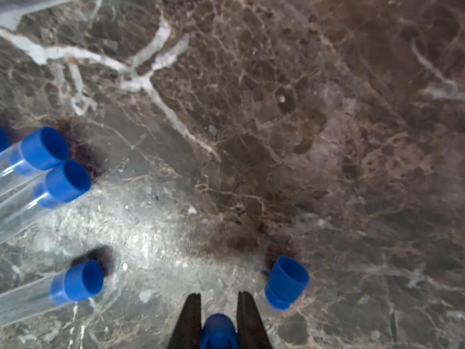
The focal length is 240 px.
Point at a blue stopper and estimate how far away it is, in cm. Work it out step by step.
Pixel: (289, 278)
Edge pixels: (272, 306), (297, 262)
Span in pixels = sqrt((297 - 272)^2 + (306 - 262)^2) = 51 px
True span ≈ 2.2 cm
Distance = focal length * true span / span in pixels = 240 * 2.2 / 51 = 10.4 cm
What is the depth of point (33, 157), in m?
0.10
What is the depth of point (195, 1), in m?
0.10
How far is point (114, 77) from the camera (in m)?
0.11
